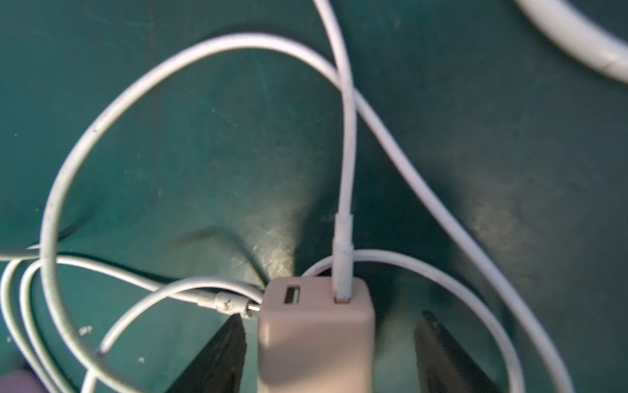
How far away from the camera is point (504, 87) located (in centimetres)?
8.4

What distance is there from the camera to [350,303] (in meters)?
0.089

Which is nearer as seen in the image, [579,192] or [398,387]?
[579,192]

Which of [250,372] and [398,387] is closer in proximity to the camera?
[398,387]

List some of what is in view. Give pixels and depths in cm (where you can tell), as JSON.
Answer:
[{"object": "white cable", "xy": [343, 271]}, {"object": "pinkish charging adapter", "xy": [315, 348], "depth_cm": 8.7}]

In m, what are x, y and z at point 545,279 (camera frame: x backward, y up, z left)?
(-0.094, -0.028, -0.084)

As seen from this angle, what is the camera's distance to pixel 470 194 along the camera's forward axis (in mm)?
94

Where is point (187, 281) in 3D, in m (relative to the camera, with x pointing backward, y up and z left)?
(-0.129, -0.036, 0.059)

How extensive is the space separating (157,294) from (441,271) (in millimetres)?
129

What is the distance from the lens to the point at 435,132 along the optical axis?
0.093m

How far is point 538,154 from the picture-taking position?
0.086 meters

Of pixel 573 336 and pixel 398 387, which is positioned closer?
pixel 573 336

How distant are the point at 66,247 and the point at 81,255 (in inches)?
0.43

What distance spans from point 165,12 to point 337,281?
0.124m

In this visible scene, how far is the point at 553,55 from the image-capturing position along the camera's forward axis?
78mm

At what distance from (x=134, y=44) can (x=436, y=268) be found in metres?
0.158

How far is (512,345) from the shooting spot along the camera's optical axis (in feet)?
0.328

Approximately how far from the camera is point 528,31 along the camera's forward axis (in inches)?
3.09
